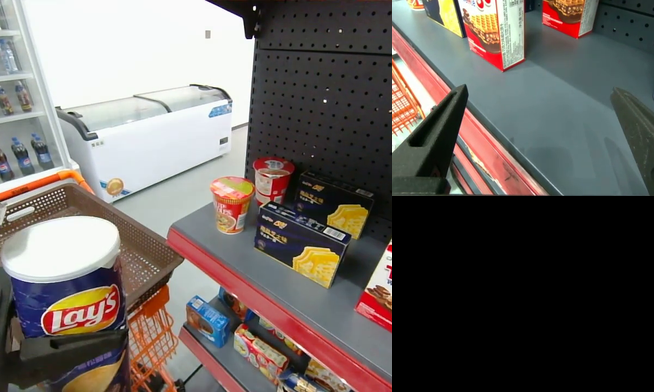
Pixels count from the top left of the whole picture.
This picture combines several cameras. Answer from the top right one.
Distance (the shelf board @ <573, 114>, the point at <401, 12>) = 556 mm.
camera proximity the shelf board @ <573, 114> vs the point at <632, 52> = The shelf board @ <573, 114>.
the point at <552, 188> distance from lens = 173 mm.
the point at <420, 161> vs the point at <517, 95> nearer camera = The point at <420, 161>.
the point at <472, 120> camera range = 246 mm.
